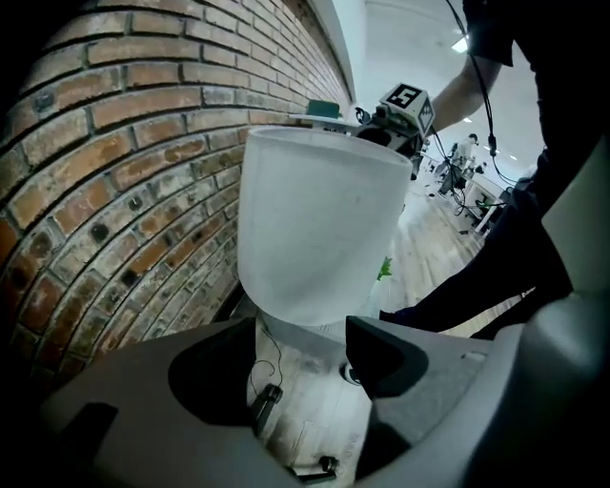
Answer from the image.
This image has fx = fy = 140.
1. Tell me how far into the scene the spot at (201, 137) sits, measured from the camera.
26.2 centimetres.
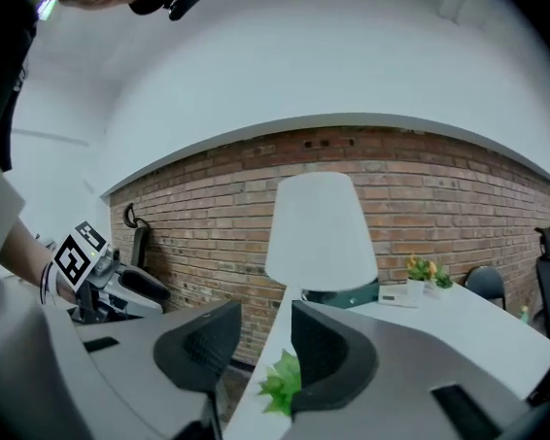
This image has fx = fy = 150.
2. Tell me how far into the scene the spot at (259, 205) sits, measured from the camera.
70.6 centimetres.
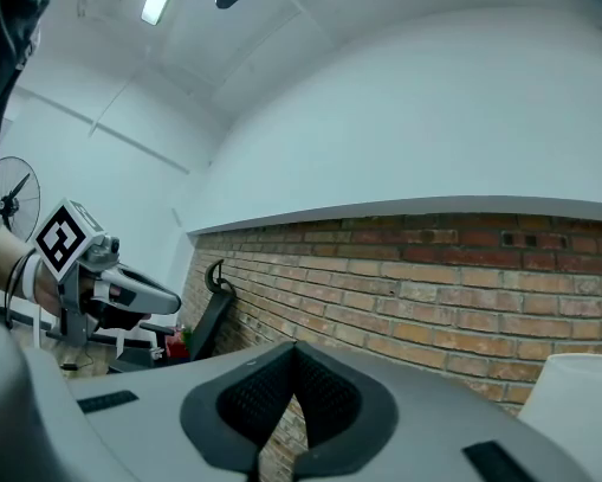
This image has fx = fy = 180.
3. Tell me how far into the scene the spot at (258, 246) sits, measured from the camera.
104.4 centimetres.
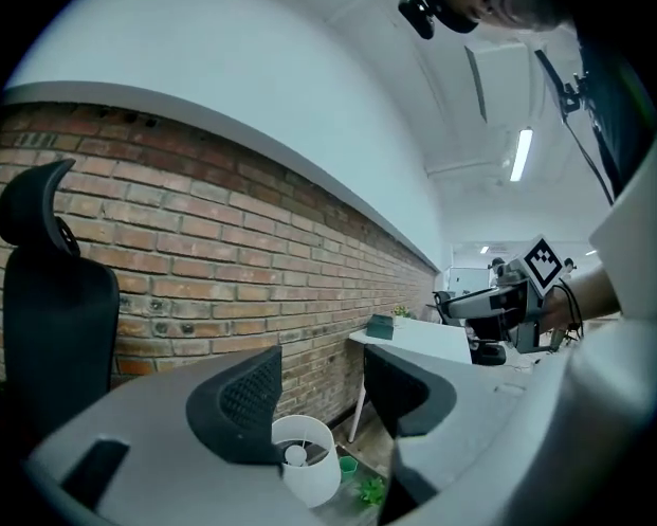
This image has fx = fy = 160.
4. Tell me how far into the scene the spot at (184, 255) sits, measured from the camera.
35.9 centimetres.
